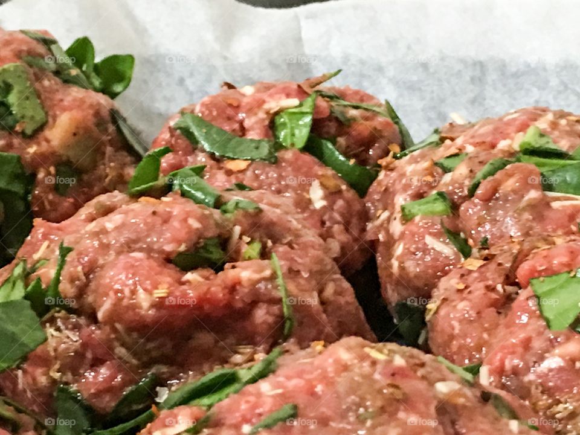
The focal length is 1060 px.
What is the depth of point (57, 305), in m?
0.20
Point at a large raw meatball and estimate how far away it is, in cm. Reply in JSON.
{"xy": [293, 164], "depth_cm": 23.2}
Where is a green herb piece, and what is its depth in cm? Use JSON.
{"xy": [224, 141], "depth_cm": 23.8}
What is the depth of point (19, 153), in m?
0.23
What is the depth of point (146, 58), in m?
0.31
